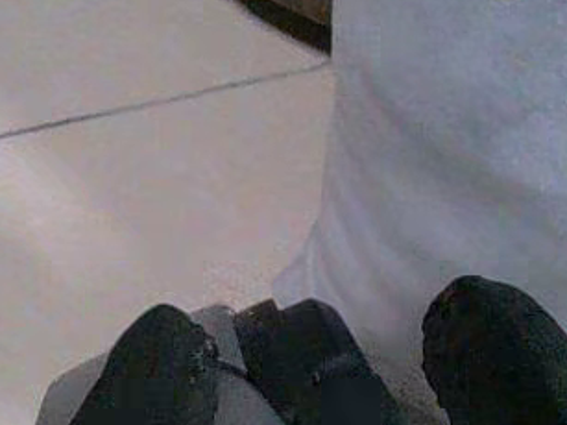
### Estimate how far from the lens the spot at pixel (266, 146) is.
approximately 52.5 cm

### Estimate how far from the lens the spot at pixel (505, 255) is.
approximately 20.5 cm

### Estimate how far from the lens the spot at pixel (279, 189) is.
approximately 51.6 cm

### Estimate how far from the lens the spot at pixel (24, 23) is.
approximately 56.7 cm

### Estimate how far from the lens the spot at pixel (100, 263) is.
approximately 51.4 cm

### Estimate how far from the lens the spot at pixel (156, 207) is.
approximately 52.1 cm

